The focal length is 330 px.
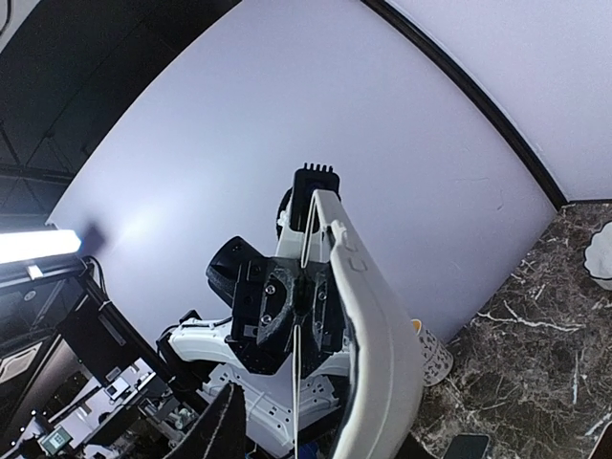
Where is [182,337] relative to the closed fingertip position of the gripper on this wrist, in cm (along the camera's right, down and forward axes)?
(-18.2, 11.6, 38.3)

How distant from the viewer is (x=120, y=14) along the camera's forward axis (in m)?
1.973

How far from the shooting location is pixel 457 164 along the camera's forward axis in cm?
67.7

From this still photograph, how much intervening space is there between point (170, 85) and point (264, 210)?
38.7cm

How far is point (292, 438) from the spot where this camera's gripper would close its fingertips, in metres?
0.485

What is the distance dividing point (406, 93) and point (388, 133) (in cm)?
11.1

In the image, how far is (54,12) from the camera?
1466 millimetres

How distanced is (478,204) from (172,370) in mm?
726

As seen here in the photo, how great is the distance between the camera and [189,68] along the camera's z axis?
0.695 meters

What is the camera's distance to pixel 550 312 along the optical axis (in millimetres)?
438

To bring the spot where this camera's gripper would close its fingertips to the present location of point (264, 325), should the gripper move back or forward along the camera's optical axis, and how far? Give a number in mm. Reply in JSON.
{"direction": "forward", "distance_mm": 144}

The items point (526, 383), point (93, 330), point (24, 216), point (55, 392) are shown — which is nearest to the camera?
point (526, 383)

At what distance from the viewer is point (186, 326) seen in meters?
0.495

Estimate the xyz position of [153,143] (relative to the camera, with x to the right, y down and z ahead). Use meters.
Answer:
(-0.340, -0.204, 0.707)

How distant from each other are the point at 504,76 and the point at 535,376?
0.582m

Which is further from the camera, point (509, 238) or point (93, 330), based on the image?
point (93, 330)

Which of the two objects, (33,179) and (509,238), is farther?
(33,179)

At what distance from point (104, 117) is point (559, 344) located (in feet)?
11.984

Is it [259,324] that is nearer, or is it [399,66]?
[259,324]

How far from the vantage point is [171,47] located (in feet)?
9.069

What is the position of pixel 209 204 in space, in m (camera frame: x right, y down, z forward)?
(-0.193, -0.058, 0.705)

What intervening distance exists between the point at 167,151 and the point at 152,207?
13.6 centimetres

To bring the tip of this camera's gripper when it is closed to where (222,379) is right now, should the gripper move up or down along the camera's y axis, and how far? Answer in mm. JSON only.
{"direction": "down", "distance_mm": 210}

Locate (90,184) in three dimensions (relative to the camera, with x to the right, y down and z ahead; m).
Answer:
(-0.530, -0.119, 0.721)

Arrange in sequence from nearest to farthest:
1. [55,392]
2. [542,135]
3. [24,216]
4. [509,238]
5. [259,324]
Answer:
1. [259,324]
2. [542,135]
3. [509,238]
4. [24,216]
5. [55,392]

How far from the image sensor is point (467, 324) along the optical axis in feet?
2.073

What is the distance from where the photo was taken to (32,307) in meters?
3.419
